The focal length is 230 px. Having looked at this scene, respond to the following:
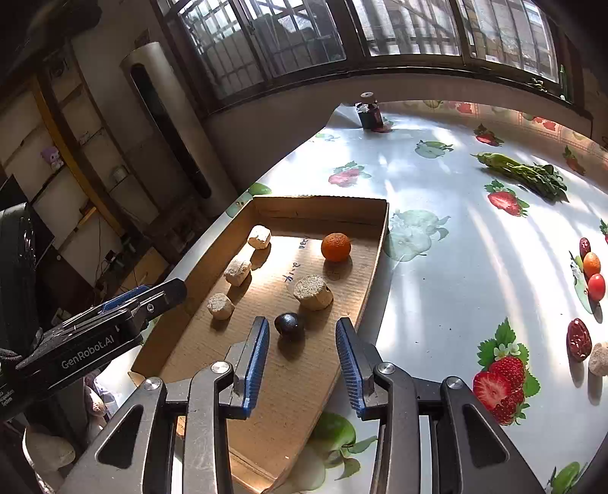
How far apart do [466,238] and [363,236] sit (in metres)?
0.125

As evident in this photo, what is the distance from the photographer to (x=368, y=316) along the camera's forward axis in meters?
0.202

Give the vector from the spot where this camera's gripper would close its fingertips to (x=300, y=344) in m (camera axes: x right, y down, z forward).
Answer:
(-0.001, 0.037, 0.073)

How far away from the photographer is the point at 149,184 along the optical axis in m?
1.493

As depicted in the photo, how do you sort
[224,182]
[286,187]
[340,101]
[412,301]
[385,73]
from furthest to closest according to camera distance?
1. [224,182]
2. [340,101]
3. [385,73]
4. [286,187]
5. [412,301]

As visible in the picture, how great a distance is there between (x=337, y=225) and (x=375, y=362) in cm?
22.4

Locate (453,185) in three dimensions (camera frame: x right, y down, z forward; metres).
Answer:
(0.226, -0.114, 0.279)

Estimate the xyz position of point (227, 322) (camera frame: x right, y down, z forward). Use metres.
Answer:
(-0.080, 0.066, 0.242)

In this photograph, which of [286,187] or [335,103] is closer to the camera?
[286,187]

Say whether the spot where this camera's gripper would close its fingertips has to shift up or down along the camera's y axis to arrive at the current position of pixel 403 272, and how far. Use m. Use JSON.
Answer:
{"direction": "up", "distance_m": 0.027}

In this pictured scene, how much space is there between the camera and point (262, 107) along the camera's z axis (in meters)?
1.303

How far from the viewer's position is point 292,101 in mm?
1181

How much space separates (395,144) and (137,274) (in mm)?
1659

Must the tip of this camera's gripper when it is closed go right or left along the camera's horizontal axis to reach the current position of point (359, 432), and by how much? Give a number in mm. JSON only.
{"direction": "right", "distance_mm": 44}

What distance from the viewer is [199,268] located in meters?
0.278

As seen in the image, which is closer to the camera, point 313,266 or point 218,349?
point 218,349

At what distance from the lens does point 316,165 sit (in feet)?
1.415

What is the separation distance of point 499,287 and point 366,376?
0.640 feet

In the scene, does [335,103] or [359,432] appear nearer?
[359,432]

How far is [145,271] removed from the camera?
1400 mm

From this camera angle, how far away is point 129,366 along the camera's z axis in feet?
0.758

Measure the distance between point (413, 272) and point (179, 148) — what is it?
5.919 ft

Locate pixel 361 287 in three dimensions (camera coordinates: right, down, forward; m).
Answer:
(0.060, 0.024, 0.223)

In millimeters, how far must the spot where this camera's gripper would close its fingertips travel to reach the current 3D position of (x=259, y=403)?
103

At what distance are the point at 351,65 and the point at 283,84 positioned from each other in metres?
0.487

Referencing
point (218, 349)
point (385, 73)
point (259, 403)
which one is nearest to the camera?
point (259, 403)

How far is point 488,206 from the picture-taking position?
231mm
